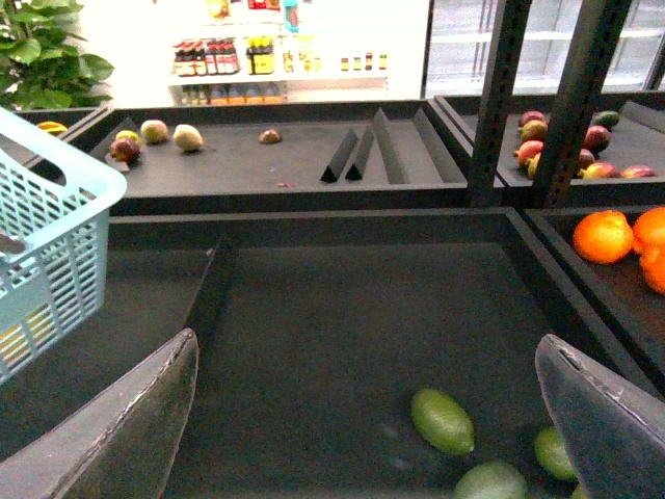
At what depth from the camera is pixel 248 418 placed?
0.533m

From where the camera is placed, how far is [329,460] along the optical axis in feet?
1.592

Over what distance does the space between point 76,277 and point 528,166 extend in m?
1.050

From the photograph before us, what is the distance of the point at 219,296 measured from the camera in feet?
2.370

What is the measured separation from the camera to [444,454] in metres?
0.485

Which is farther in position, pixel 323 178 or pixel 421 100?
pixel 421 100

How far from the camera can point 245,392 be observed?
56.6cm

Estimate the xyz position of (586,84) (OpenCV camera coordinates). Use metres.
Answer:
(0.442, -0.296, 0.714)

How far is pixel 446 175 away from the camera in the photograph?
1.088 metres

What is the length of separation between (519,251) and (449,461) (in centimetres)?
43.7

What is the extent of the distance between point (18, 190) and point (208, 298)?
0.304 meters

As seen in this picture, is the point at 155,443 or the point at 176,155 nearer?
the point at 155,443

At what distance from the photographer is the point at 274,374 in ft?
1.940

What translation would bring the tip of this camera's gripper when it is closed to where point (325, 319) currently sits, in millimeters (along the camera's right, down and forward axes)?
(-19, 85, 583)

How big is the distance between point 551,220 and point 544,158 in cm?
12.7

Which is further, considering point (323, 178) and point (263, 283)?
point (323, 178)

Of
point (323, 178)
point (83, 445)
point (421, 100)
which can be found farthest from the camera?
point (421, 100)

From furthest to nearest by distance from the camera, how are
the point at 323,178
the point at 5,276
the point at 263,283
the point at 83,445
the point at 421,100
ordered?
the point at 421,100 → the point at 323,178 → the point at 263,283 → the point at 5,276 → the point at 83,445

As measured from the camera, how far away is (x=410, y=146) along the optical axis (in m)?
1.316

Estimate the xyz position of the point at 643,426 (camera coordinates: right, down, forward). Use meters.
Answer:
(0.053, 0.029, 0.070)

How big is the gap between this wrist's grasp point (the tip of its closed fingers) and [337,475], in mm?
436

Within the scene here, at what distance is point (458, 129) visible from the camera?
1.228m

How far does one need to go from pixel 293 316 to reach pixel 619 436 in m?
0.632

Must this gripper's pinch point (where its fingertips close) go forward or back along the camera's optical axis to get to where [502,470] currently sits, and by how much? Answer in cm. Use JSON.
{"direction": "forward", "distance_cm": 32.4}

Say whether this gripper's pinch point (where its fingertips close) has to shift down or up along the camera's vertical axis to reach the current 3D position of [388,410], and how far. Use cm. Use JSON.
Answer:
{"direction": "down", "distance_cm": 18.0}

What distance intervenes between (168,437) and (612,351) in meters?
0.600

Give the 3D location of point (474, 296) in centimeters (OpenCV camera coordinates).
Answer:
(24.7, 7.4, 72.1)
